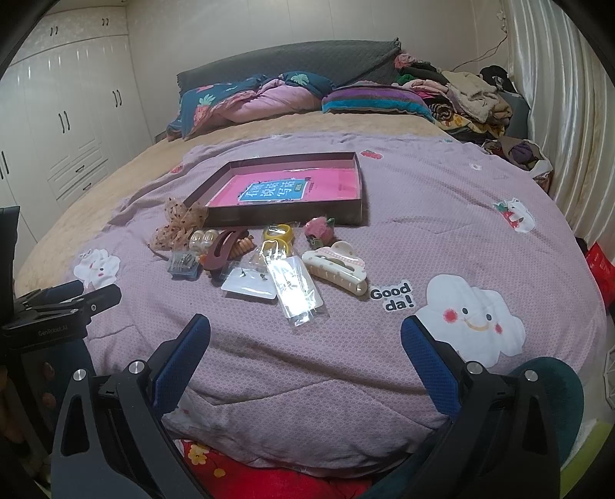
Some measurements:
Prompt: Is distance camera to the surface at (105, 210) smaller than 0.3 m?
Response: no

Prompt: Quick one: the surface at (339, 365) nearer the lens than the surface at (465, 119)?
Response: yes

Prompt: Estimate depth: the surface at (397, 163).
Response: 0.478 m

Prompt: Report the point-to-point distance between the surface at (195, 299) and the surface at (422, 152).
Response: 0.622 m

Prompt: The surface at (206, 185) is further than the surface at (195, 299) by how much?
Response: 0.195 m

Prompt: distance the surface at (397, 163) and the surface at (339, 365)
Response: 0.454 m

